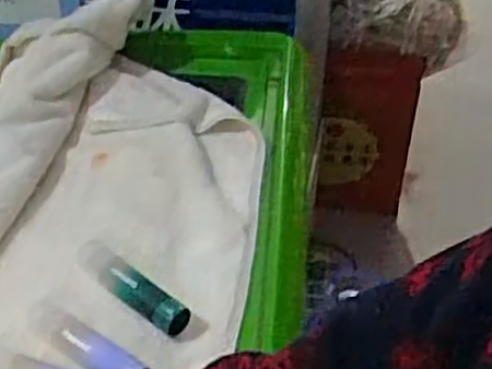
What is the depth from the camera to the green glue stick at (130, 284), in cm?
57.9
